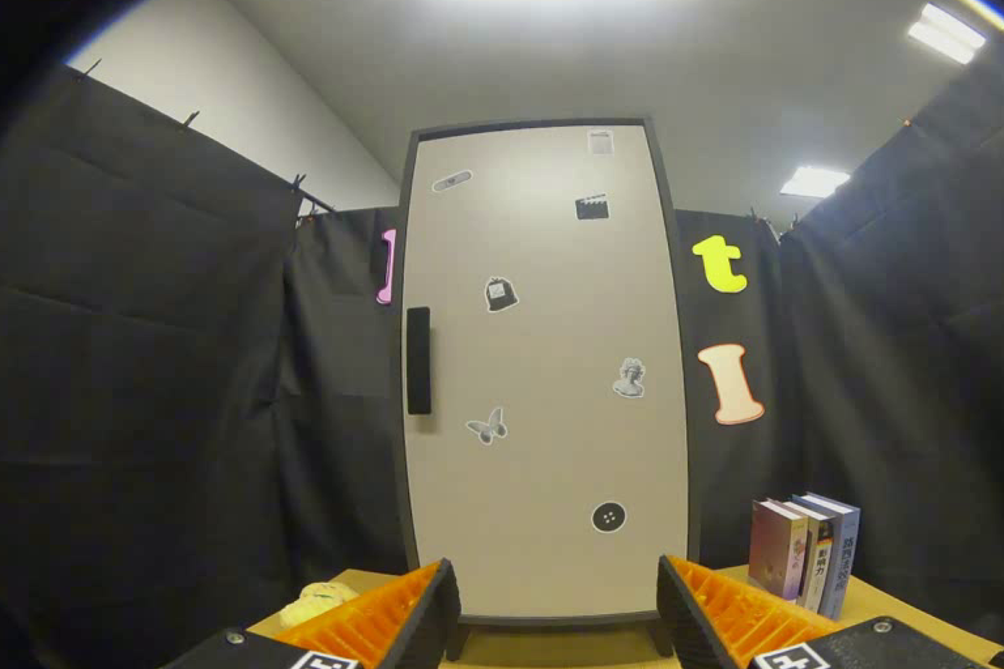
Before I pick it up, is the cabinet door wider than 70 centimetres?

No.

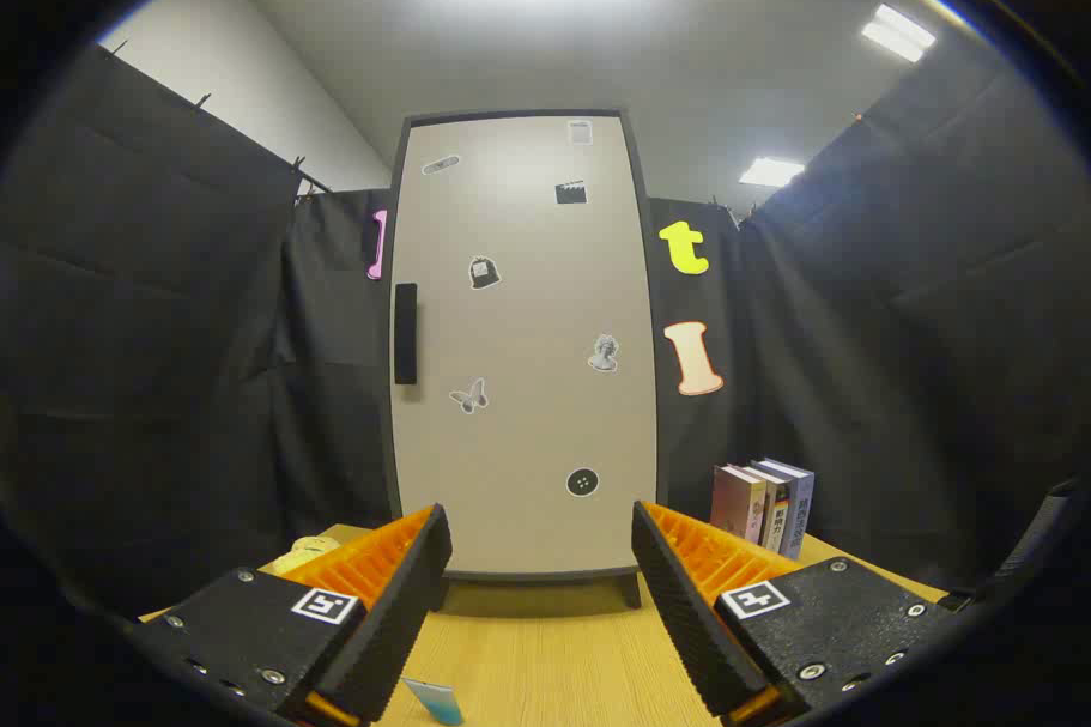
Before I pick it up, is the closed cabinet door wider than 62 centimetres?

No.

